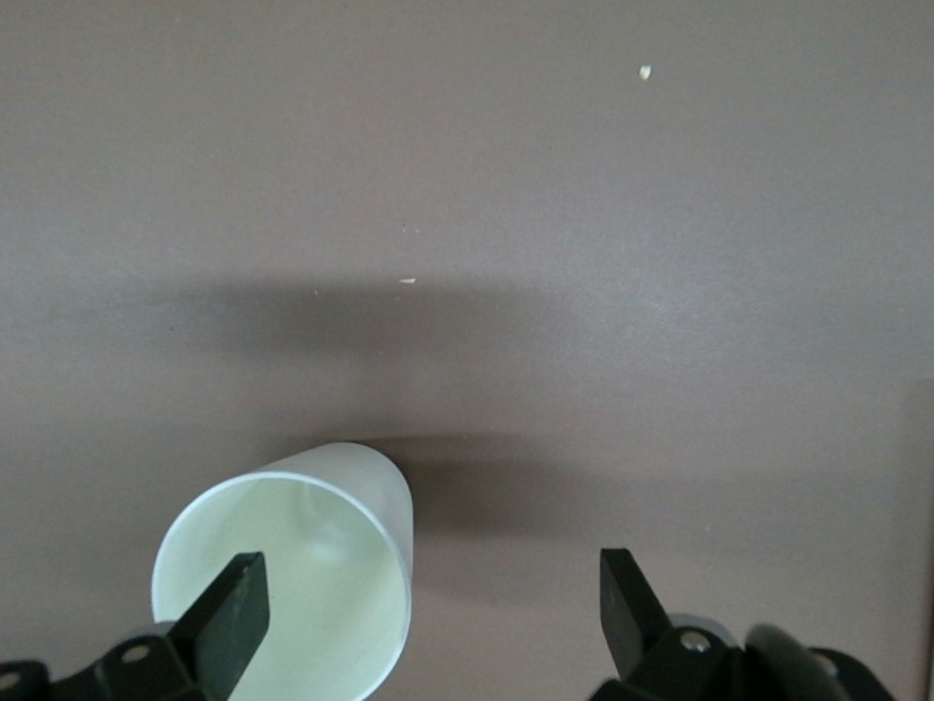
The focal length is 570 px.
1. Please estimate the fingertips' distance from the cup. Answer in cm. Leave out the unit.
9.4
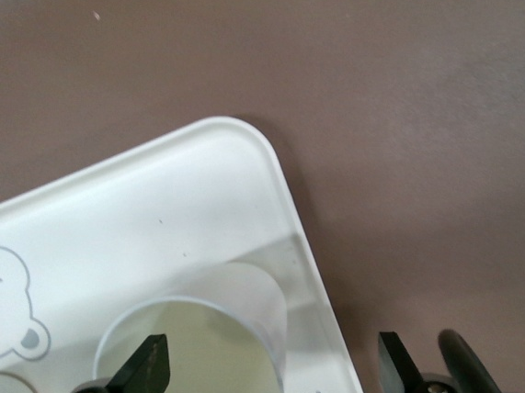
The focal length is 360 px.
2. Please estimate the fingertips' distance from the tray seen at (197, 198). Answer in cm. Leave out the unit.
9.5
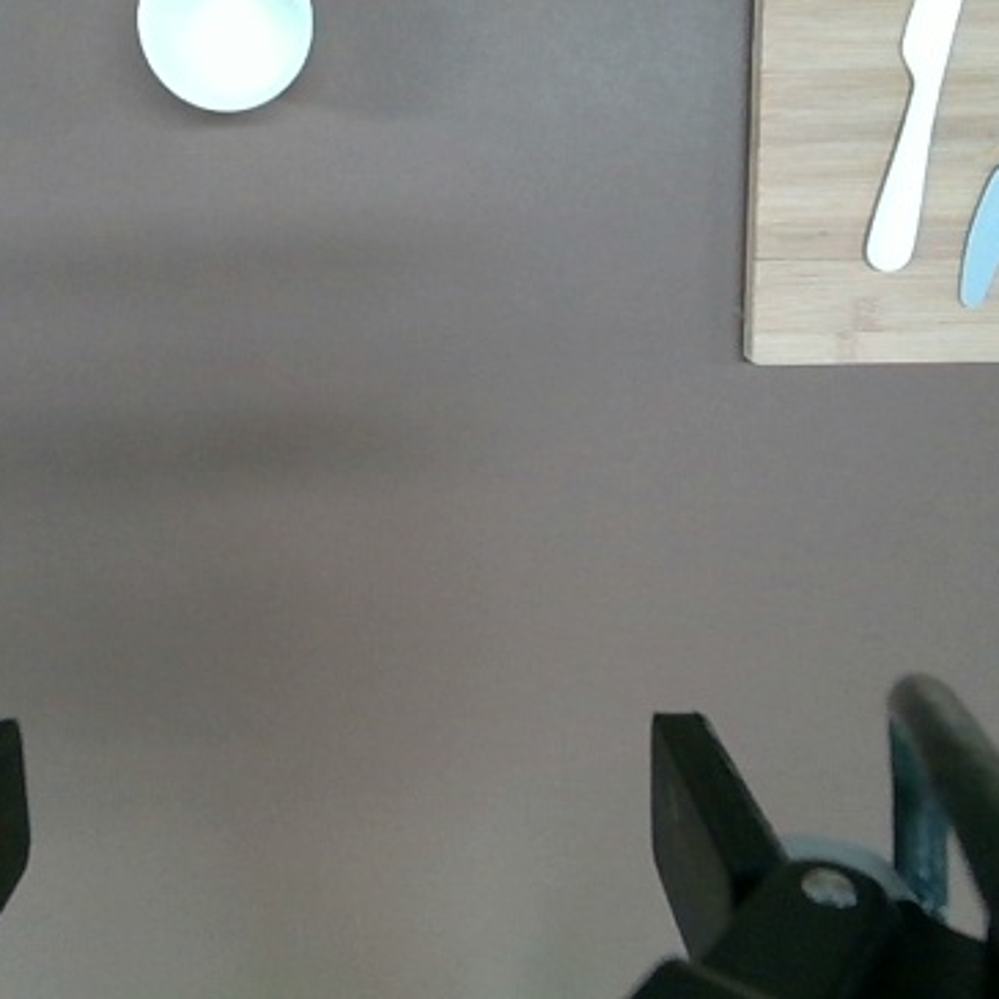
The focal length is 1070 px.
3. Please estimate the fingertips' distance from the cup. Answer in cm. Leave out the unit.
42.2
